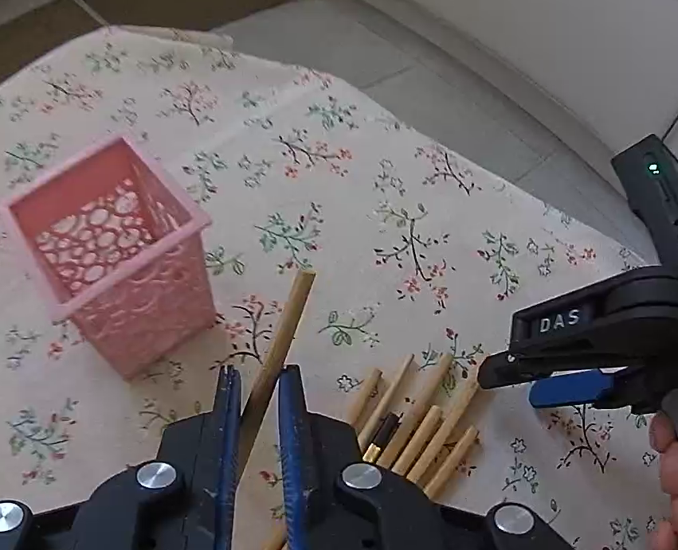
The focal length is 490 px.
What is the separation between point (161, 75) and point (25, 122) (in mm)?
127

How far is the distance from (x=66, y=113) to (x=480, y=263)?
347 mm

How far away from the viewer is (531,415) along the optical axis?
282 mm

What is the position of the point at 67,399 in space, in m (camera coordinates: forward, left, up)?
(0.248, 0.155, -0.075)

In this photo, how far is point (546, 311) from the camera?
0.191 m

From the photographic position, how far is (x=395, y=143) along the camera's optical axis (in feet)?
1.246

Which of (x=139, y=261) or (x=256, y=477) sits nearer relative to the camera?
(x=139, y=261)

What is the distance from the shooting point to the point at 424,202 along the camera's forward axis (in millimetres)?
353

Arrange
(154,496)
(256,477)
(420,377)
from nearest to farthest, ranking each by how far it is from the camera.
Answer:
(154,496) < (256,477) < (420,377)

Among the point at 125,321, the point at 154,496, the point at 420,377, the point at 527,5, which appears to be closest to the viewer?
the point at 154,496

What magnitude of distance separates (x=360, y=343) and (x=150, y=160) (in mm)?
159

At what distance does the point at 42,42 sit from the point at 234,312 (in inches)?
35.64

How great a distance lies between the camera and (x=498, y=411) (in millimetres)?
282

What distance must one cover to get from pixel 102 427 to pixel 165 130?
0.769 ft

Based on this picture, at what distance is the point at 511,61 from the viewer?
77.4 centimetres

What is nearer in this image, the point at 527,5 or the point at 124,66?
the point at 124,66

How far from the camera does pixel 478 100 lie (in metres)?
0.847

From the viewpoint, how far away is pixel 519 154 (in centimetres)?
78.7

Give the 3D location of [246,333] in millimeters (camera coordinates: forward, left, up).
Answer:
(286, 54, -35)

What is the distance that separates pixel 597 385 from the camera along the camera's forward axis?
240 millimetres

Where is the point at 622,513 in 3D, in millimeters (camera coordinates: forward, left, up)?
(255, -191, -153)

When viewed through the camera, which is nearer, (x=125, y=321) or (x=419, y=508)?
(x=419, y=508)

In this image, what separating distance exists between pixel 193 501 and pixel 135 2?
3.692 ft
